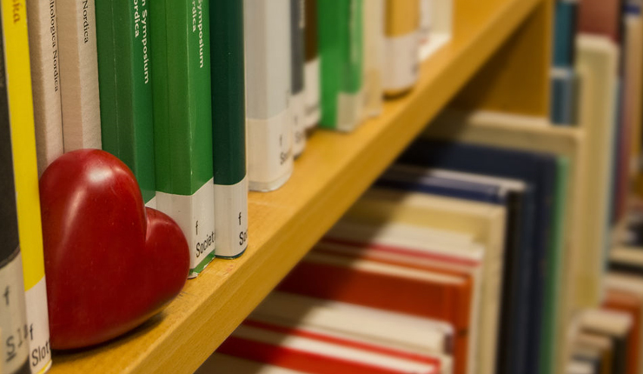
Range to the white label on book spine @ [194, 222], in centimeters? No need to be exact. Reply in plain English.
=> The distance between the lens and the white label on book spine @ [194, 222] is 61 cm.
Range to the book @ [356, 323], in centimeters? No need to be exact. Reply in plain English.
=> The distance between the lens and the book @ [356, 323] is 88 cm.
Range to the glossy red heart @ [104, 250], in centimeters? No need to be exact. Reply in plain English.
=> The distance between the lens and the glossy red heart @ [104, 250] is 55 cm.
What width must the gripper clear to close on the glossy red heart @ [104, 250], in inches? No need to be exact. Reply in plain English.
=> To fit around the glossy red heart @ [104, 250], the fingers should spread 3 in.
